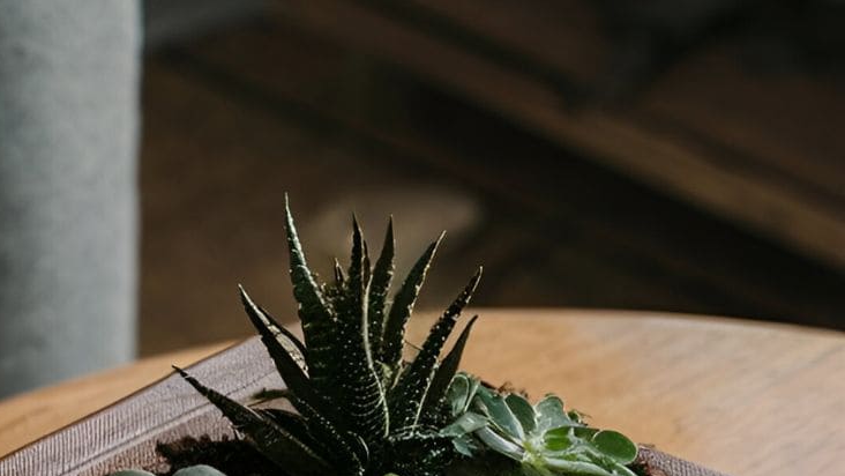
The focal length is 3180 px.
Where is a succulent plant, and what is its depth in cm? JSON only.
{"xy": [352, 373], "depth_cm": 98.8}
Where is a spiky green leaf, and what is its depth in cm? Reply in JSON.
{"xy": [380, 295], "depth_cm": 102.8}
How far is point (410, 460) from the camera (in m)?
0.999
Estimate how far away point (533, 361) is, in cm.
125.3
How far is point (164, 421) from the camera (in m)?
1.061
